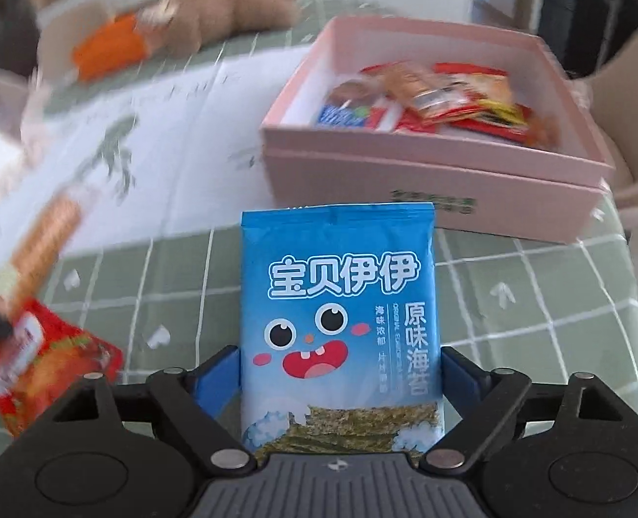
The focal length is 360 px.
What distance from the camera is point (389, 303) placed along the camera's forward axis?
0.123 meters

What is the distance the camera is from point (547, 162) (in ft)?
0.513

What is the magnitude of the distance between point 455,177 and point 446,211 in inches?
1.09

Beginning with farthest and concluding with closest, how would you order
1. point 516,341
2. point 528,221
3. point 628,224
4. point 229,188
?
point 628,224 → point 229,188 → point 528,221 → point 516,341

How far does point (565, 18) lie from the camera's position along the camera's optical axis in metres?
1.303

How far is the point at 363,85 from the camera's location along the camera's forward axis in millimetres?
301

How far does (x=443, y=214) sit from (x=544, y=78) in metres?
0.172

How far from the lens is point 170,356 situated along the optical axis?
0.625 ft

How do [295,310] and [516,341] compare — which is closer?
[295,310]

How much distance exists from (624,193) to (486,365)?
0.688m

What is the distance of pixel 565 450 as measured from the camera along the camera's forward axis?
0.049 meters

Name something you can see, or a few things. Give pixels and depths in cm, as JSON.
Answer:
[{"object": "red packet", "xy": [49, 366], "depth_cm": 18.4}, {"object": "open pink box", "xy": [431, 179], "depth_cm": 18.6}, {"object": "blue seaweed packet", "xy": [341, 307], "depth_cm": 12.5}]

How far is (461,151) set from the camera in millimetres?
168

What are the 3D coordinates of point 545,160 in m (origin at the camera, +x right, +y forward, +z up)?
(0.115, 0.156, 0.051)

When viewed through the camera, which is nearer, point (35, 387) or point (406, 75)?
point (35, 387)

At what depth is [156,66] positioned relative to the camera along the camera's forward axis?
45.5 cm

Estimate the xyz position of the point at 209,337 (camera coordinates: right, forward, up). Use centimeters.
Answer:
(-6.1, 19.4, -4.3)

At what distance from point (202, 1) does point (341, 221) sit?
46.7 cm
